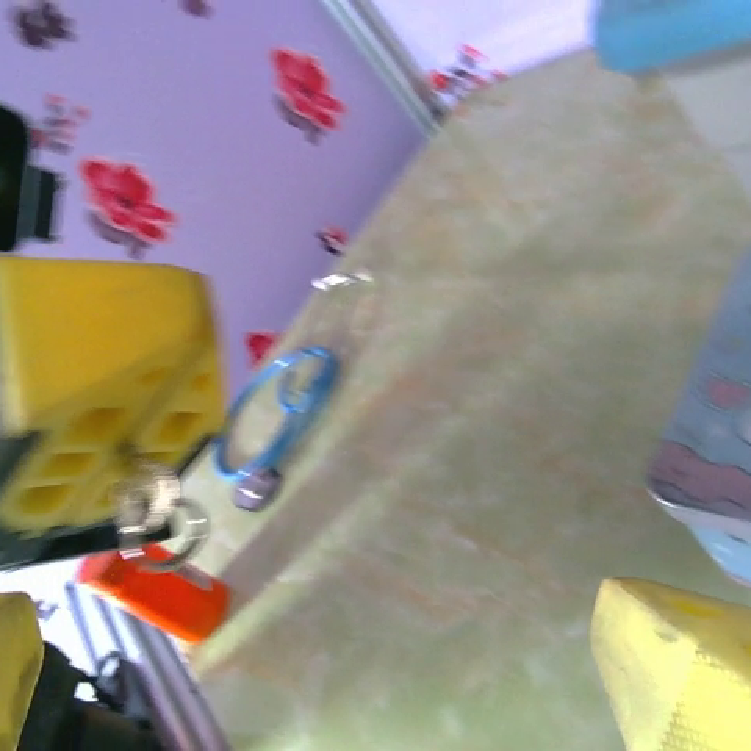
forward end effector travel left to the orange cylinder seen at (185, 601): 0.279 m.
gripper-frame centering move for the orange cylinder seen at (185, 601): 0.091 m to the left / 0.277 m down.
